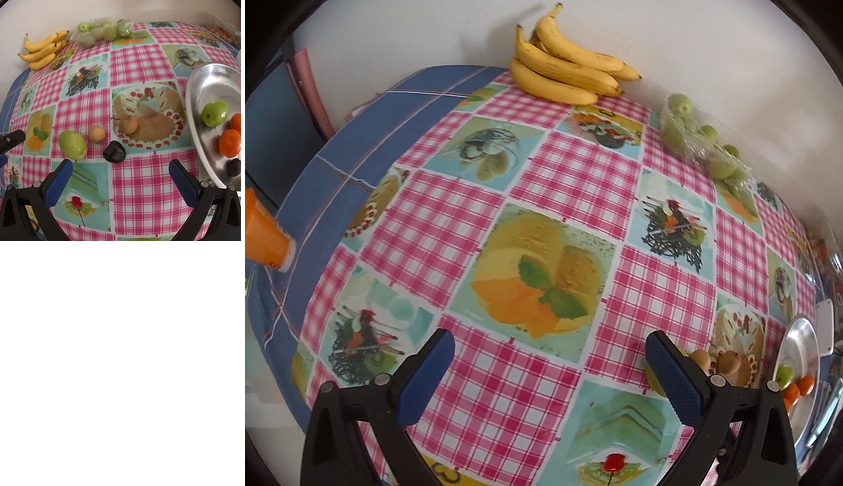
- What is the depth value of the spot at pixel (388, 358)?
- The depth of the spot at pixel (388, 358) is 14.9 cm.
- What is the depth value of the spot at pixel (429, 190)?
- The depth of the spot at pixel (429, 190) is 21.6 cm.
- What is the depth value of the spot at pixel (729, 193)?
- The depth of the spot at pixel (729, 193) is 26.7 cm.
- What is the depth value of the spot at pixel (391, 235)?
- The depth of the spot at pixel (391, 235) is 19.3 cm.
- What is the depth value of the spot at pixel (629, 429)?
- The depth of the spot at pixel (629, 429) is 14.7 cm.
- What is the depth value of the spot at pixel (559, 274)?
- The depth of the spot at pixel (559, 274) is 19.5 cm.
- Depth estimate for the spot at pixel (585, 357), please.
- The spot at pixel (585, 357) sits 17.1 cm from the camera.
